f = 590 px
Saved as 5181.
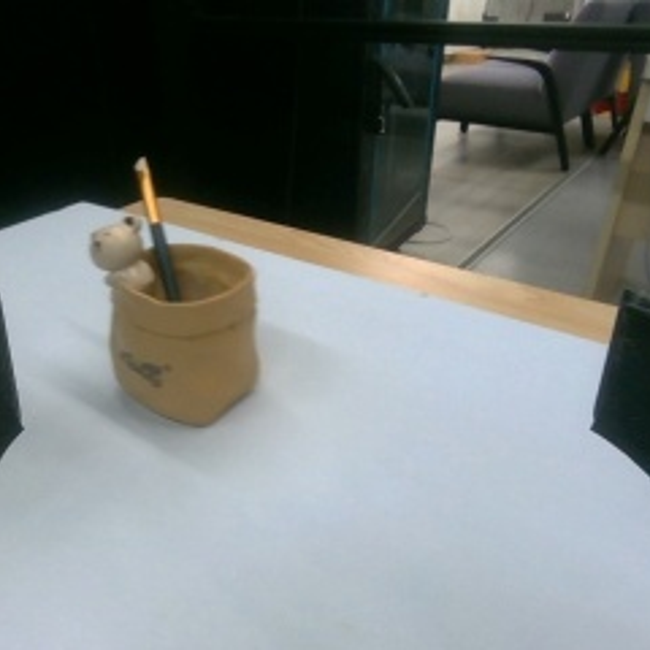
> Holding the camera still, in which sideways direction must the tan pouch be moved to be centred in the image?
Right.
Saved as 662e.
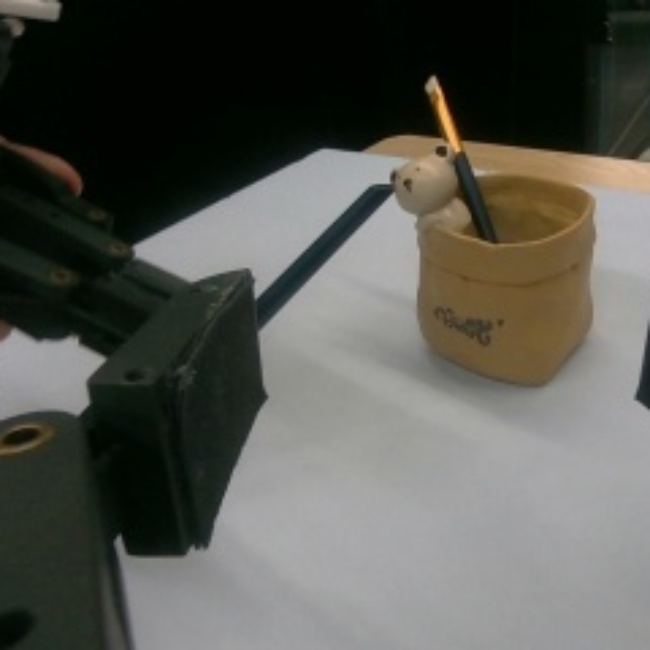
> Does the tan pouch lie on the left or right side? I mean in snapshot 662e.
Right.
